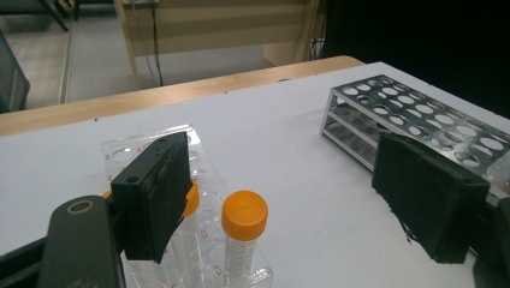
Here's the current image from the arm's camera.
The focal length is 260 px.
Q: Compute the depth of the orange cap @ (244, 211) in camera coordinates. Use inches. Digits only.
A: 4.6
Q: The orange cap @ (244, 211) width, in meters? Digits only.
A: 0.020
